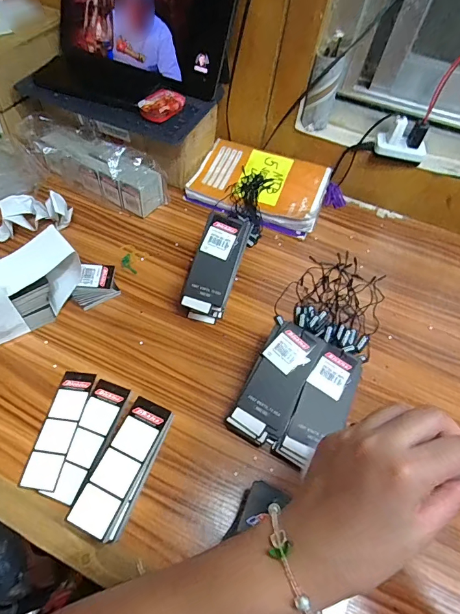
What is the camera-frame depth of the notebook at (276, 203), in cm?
59.9
